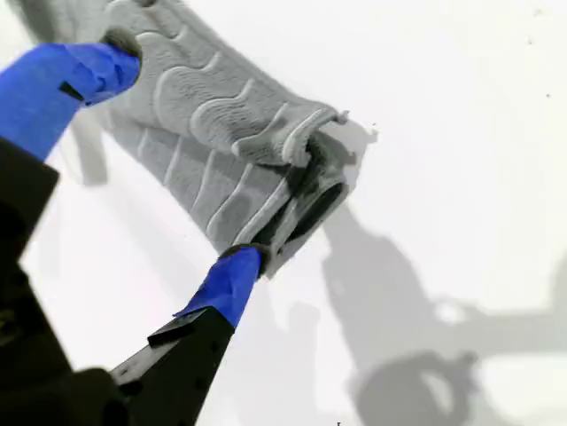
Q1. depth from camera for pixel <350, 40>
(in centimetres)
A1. 17.5 cm.

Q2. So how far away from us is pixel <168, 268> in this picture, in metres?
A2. 0.275 m.

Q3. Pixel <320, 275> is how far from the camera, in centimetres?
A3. 20.9 cm.

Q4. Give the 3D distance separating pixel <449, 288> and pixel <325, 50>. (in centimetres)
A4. 11.8 cm.

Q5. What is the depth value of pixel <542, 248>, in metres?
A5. 0.147 m.

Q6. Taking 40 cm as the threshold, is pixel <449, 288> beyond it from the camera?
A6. No.

